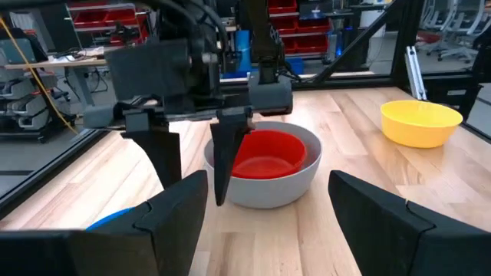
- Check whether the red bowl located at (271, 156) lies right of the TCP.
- Yep.
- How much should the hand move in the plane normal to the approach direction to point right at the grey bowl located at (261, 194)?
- 0.6 cm right and 10.3 cm down.
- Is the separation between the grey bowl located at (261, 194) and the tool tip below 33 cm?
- Yep.
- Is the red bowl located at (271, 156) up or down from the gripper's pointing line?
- Down.
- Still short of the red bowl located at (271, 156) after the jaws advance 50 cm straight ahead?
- Nope.
